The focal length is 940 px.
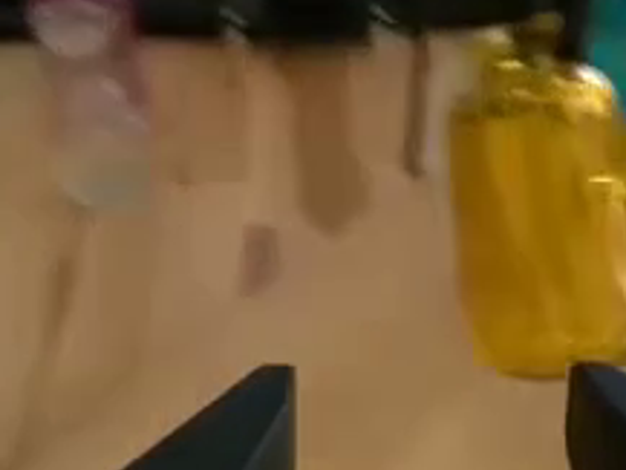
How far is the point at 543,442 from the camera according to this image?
0.364 meters

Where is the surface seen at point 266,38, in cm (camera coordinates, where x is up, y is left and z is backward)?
(14.6, 3.4, -70.4)

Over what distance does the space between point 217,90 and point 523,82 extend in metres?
0.395

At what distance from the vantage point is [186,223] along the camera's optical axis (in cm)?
54.2

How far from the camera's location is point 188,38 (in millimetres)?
711

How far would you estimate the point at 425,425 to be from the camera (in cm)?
37.1

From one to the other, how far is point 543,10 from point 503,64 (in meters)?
0.021

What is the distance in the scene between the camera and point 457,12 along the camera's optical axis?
725 mm

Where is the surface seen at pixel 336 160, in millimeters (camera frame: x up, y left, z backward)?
(47, -15, -588)

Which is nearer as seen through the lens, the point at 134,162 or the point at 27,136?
the point at 134,162

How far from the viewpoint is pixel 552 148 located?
0.919 ft

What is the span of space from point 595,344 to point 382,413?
0.384 feet

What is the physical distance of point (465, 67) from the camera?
2.204 ft

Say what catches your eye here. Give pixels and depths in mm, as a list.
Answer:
- amber vase (549,240): 282 mm

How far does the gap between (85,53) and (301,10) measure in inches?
9.42

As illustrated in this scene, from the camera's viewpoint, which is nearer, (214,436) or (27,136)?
(214,436)

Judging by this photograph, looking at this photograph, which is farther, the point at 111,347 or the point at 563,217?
the point at 111,347

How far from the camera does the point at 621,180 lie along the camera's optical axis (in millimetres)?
285
